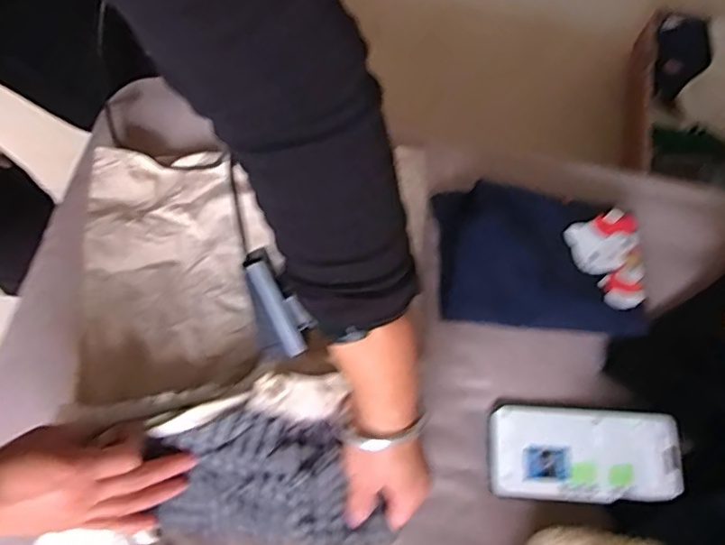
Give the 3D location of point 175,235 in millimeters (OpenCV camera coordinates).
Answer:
(-180, -36, 541)

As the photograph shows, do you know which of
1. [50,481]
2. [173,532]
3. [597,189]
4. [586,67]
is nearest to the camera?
[50,481]

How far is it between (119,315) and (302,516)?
9.62 inches

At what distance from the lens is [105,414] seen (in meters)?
0.444

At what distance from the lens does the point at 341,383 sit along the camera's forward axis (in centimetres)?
43.0

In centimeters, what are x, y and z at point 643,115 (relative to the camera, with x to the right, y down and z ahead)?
(58.4, -32.7, 116.8)

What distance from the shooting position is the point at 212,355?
1.644 feet

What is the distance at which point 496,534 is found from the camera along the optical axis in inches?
18.68

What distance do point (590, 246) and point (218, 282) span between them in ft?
1.165

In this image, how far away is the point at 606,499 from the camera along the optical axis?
1.572ft

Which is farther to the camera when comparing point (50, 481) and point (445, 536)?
point (445, 536)

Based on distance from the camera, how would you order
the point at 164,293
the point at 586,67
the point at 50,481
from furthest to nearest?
1. the point at 586,67
2. the point at 164,293
3. the point at 50,481

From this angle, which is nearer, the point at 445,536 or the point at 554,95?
the point at 445,536

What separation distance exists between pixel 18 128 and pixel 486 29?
1.235m

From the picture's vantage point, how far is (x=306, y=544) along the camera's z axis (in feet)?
1.417

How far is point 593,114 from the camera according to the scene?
149.1cm

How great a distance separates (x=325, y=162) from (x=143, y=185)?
33.6 centimetres

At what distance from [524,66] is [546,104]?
118mm

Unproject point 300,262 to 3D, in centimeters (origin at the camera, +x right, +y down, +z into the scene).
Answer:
(-3.5, -0.6, 32.2)

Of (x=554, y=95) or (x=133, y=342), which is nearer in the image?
(x=133, y=342)

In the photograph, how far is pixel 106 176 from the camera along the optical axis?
21.34 inches

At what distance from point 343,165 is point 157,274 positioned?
316 millimetres

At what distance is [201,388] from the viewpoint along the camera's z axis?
1.557ft
